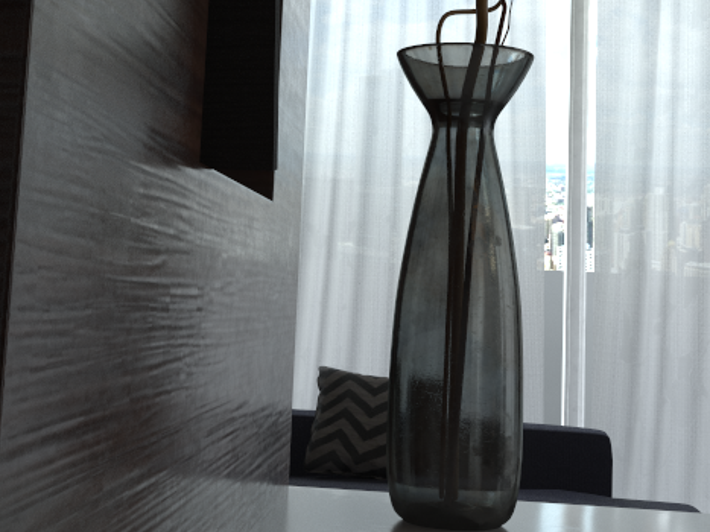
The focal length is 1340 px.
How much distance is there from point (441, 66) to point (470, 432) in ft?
11.1

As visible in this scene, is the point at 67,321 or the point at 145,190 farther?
the point at 145,190

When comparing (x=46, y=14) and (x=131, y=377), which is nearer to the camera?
(x=46, y=14)

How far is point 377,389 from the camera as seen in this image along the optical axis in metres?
4.61

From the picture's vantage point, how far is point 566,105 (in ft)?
17.7

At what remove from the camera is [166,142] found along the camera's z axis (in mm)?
582

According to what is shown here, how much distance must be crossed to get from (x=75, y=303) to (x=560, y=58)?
16.8 feet

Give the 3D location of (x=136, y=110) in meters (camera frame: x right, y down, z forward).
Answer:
(-0.09, -0.06, 0.52)

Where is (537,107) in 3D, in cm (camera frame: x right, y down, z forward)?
(72, -63, 529)

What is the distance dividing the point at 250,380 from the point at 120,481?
1.09ft

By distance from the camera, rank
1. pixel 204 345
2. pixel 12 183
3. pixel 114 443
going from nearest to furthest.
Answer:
pixel 12 183
pixel 114 443
pixel 204 345

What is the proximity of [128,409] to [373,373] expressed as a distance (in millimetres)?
4819

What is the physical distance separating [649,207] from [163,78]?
4.78m

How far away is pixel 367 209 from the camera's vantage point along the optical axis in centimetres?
530

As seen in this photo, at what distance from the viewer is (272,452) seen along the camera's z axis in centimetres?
100

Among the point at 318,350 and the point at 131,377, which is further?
the point at 318,350

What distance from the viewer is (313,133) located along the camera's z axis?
209 inches

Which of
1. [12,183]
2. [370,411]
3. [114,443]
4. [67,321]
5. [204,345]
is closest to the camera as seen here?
[12,183]

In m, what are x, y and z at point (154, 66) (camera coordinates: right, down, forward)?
(-0.08, -0.08, 0.55)

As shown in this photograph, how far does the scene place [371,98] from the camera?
17.4 ft

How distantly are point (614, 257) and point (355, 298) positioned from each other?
3.32ft

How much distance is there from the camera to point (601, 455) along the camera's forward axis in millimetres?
4612

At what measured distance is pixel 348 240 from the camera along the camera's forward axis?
5374mm
